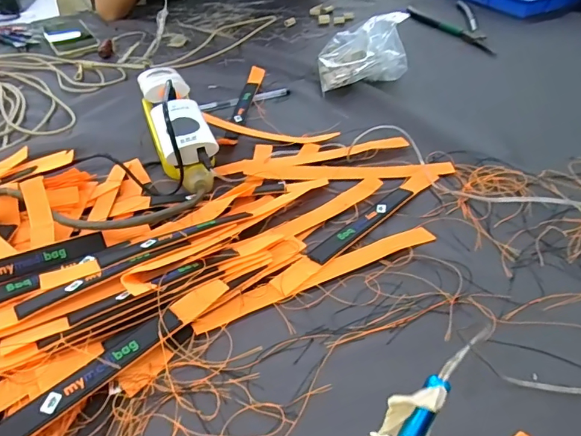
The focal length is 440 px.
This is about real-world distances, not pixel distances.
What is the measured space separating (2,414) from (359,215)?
1.039 feet

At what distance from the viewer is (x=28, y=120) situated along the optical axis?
0.590 meters

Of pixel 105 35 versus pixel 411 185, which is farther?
pixel 105 35

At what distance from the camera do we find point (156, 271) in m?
0.346

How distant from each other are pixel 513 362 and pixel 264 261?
0.637ft

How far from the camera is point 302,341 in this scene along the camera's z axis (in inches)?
12.73

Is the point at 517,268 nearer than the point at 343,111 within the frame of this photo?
Yes

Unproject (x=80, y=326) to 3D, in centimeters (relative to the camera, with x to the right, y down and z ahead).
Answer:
(-14.9, 7.7, 30.5)

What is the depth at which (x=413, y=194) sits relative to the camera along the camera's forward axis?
447 millimetres

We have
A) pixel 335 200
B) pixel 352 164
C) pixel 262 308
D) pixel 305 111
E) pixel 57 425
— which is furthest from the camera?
pixel 305 111

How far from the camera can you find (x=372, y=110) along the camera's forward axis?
58.1cm

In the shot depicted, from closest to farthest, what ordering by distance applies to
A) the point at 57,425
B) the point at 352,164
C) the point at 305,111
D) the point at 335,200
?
the point at 57,425 < the point at 335,200 < the point at 352,164 < the point at 305,111

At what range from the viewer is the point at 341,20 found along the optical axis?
0.832 m

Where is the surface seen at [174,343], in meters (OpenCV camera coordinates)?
(-0.083, 0.090, 0.312)

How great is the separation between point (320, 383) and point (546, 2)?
81.7 cm

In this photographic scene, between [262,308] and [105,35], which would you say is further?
[105,35]

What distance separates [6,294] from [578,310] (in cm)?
42.7

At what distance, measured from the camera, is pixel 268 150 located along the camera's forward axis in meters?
0.518

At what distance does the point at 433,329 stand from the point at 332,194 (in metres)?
0.175

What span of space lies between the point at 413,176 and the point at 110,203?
312 millimetres

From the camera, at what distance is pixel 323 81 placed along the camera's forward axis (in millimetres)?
623

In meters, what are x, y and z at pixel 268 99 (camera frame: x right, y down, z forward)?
(-0.031, -0.165, 0.614)

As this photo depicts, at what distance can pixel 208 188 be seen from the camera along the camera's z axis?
1.485 feet
